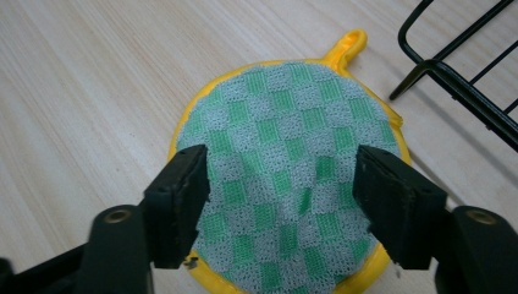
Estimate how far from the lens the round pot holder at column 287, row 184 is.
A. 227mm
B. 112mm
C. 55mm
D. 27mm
B
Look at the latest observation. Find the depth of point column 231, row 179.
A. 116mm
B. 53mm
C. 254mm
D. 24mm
A
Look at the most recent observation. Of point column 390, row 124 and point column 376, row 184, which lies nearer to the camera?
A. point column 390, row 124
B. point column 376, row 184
B
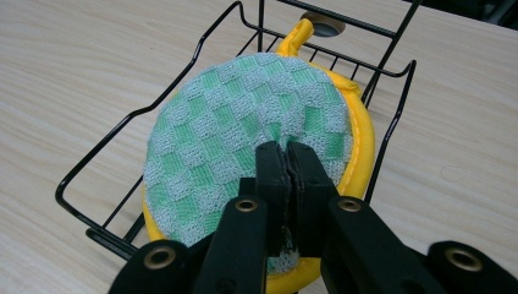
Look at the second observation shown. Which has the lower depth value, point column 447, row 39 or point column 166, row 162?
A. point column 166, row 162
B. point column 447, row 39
A
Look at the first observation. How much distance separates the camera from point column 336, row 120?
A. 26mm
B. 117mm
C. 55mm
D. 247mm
B
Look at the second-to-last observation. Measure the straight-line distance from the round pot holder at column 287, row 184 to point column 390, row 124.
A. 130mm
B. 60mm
B
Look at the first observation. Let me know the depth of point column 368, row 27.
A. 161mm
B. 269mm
A
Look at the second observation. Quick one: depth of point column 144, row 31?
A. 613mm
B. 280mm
B
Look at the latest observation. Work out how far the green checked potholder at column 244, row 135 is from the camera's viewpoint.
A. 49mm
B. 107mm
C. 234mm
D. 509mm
B
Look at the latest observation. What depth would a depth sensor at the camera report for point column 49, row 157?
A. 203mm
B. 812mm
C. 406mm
A
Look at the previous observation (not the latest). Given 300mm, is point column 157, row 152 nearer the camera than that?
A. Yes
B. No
A
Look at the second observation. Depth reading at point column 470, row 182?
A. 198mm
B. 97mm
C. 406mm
A
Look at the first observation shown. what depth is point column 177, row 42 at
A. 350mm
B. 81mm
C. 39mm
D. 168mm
D
